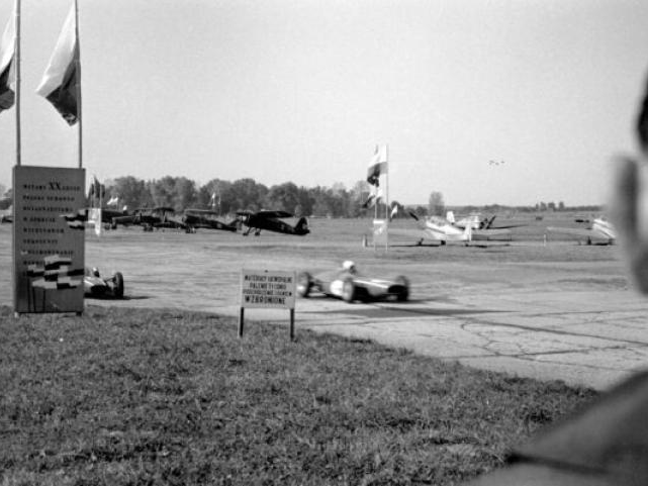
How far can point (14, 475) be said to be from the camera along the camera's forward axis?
530cm

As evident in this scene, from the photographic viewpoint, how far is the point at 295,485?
5200 millimetres

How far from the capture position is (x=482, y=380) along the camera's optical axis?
846 cm

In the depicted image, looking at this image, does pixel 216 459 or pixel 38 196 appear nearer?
pixel 216 459

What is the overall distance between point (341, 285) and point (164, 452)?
37.3 ft

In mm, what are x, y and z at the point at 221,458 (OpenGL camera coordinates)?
(-714, -1507, -5737)

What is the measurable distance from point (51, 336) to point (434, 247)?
35.2 m

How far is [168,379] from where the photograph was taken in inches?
329

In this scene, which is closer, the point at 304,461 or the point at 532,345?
the point at 304,461

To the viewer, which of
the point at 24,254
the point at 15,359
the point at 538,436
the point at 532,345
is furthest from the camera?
the point at 24,254

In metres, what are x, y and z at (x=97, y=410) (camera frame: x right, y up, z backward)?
(-1.95, -1.44, -7.05)

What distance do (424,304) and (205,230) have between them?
5661 centimetres

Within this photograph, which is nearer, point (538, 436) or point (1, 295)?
point (538, 436)

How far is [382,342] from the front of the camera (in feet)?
38.2

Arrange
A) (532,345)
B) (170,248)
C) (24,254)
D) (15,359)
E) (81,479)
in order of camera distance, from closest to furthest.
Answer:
(81,479)
(15,359)
(532,345)
(24,254)
(170,248)

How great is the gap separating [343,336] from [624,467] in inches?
447

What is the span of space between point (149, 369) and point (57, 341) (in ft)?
8.93

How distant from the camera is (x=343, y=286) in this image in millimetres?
17030

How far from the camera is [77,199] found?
14138 mm

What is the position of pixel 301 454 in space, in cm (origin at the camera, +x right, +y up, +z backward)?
(-16, -150, -582)

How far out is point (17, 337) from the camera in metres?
11.2

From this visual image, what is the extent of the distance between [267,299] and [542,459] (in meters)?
11.2

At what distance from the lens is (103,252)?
36374 millimetres
